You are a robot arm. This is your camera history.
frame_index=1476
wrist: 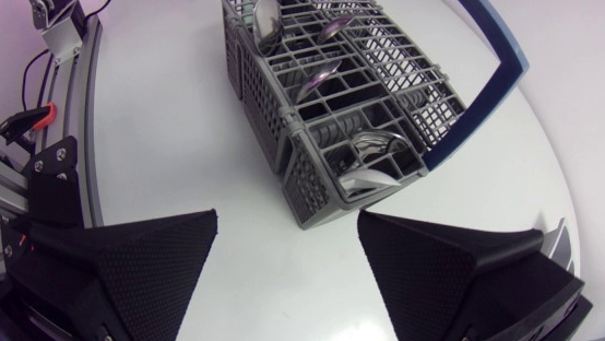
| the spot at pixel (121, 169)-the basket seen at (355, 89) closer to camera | The basket seen at (355, 89). |
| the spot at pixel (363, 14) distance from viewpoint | 8 in. |
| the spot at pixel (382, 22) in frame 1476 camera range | 8 in. |
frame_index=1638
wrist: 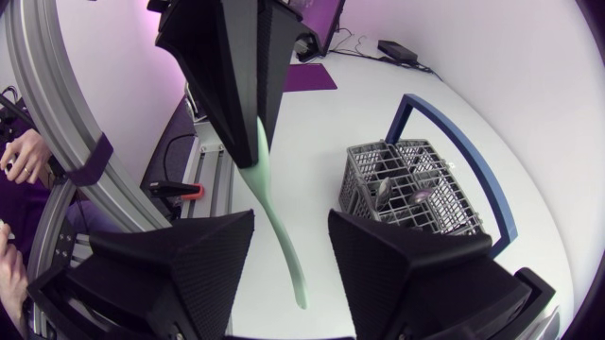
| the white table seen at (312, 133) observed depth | 20 in. |
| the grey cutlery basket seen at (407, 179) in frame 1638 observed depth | 10 in. |
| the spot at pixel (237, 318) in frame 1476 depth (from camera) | 8 in. |
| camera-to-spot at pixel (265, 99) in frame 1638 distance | 3 in. |
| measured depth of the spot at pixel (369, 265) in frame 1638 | 3 in. |
